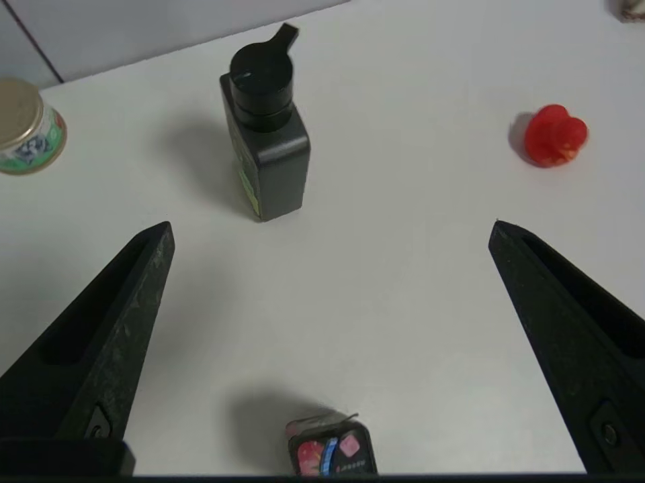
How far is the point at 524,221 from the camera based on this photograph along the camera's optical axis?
0.371 m

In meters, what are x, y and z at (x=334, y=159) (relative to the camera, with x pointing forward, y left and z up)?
(0.366, -0.009, 0.069)

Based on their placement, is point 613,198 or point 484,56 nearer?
point 613,198

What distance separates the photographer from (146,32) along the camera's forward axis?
1.146 feet

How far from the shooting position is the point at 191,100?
36.8cm

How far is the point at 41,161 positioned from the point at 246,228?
16.8cm

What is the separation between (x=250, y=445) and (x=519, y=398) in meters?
0.196

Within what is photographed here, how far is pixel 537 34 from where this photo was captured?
43.6cm

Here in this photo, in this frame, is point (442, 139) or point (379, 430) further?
point (442, 139)

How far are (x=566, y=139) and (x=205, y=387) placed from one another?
337 millimetres

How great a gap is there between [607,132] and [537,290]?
389mm

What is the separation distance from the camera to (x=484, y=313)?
13.42 inches

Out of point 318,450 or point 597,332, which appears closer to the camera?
point 597,332

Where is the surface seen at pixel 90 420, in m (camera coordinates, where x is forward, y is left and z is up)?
(0.069, 0.039, -0.030)

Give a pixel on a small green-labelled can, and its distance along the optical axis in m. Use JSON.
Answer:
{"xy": [9, 124], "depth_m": 0.299}

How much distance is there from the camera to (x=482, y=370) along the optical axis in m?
0.328

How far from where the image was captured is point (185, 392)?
11.62 inches

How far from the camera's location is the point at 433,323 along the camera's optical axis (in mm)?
333
